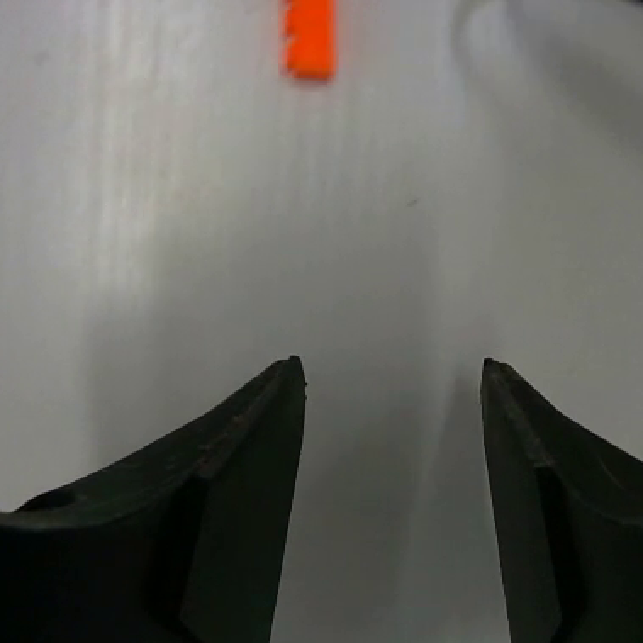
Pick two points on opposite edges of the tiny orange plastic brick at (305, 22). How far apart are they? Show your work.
Physical span: about 1.1 cm
Edges: (285, 22), (333, 22)
Span in the image = 333 - 285 = 48 px
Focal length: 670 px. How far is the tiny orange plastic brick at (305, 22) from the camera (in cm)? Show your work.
Depth = focal length * physical span / span in the image = 670 * 1.1 / 48 = 15.4 cm
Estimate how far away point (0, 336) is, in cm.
14.2
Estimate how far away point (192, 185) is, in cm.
15.2
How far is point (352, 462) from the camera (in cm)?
16.5
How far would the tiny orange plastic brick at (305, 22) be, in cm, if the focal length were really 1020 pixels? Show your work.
Depth = focal length * physical span / span in the image = 1020 * 1.1 / 48 = 23.4 cm
